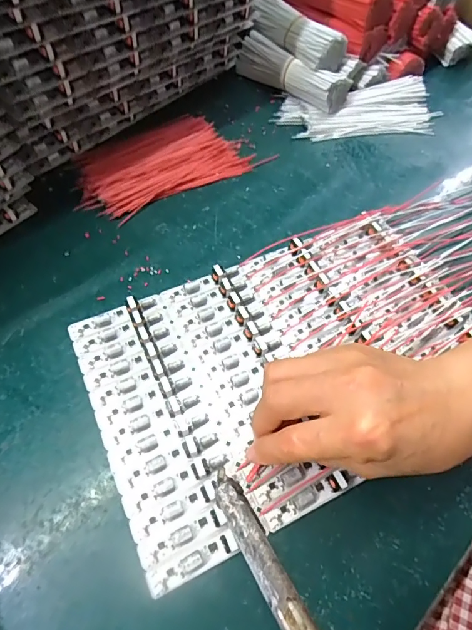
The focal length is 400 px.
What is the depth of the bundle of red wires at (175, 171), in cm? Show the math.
Edges: (80, 207), (238, 141)
True size ≈ 17.3 cm
Size in the image = sqrt((238 - 80)^2 + (207 - 141)^2) = 171 px
Distance = focal length * true size / size in the image = 400 * 17.3 / 171 = 40.5 cm
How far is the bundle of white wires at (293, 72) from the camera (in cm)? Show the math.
Edges: (240, 49), (344, 101)
True size ≈ 13.6 cm
Size in the image = sqrt((344 - 240)^2 + (101 - 49)^2) = 116 px
Distance = focal length * true size / size in the image = 400 * 13.6 / 116 = 46.9 cm
